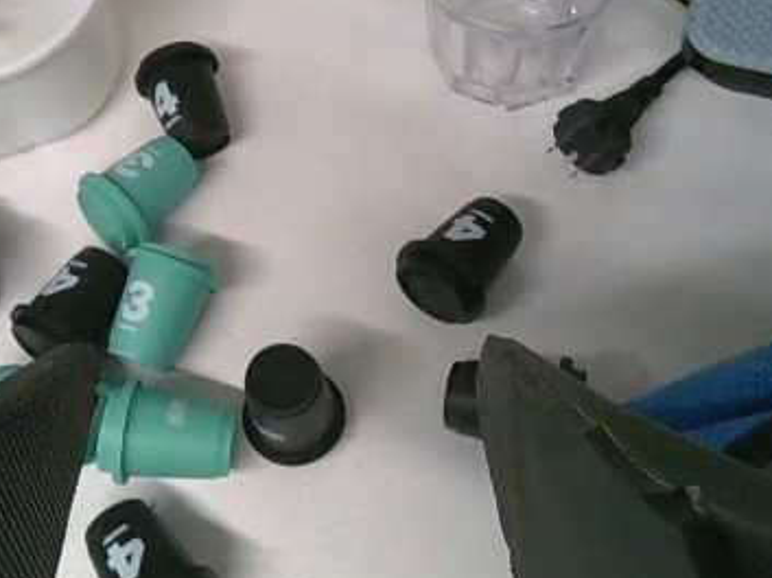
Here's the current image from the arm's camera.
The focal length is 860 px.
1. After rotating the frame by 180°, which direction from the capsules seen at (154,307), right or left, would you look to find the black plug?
Left
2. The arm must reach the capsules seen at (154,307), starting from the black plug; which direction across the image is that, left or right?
Left
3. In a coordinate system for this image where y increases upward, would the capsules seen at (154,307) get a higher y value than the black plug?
No
